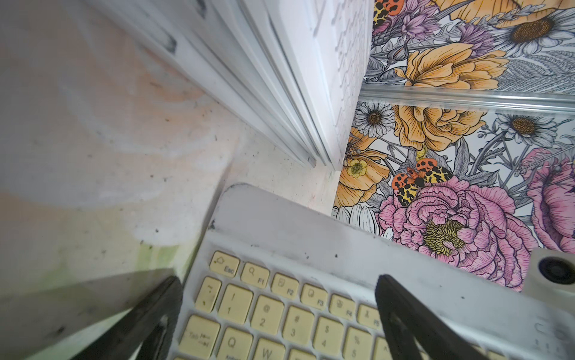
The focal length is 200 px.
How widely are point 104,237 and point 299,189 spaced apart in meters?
0.195

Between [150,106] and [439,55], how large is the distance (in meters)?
0.637

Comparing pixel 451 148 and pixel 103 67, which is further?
pixel 451 148

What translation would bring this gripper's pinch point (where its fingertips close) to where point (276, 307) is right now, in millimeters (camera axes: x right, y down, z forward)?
(-3, 15, 10)

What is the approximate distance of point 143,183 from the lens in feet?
0.235

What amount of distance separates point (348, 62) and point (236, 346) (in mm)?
180

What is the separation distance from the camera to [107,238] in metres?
0.065

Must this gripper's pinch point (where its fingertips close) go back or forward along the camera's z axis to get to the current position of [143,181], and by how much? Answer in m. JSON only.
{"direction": "back", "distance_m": 0.024}

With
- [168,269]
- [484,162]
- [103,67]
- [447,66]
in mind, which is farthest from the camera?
[484,162]

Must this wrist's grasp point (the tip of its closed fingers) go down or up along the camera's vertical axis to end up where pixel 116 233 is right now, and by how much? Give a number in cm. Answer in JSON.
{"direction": "up", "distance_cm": 3.2}

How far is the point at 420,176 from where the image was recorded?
59.9 centimetres

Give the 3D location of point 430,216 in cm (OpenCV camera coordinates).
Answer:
(42.7, 11.4, 57.6)

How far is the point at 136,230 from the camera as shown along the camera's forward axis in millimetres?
73

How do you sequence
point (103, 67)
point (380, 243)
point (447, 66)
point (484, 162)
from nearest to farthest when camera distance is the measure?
1. point (103, 67)
2. point (380, 243)
3. point (447, 66)
4. point (484, 162)

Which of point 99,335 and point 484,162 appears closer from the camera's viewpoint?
point 99,335

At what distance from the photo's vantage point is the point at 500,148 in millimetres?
544

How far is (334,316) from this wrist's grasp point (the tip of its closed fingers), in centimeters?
3.7

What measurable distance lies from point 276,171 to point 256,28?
0.388ft

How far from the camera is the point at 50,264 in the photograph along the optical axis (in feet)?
0.176

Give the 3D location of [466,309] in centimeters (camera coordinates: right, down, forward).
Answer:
(11.5, 7.9, 12.5)

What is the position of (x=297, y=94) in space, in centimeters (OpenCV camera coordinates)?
(0.7, -3.3, 9.1)

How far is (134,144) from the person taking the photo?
0.066 m

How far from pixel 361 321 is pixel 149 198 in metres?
0.119

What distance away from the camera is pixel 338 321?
108mm

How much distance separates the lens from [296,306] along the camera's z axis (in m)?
0.107

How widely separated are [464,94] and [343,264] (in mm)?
710

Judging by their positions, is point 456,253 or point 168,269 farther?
point 456,253
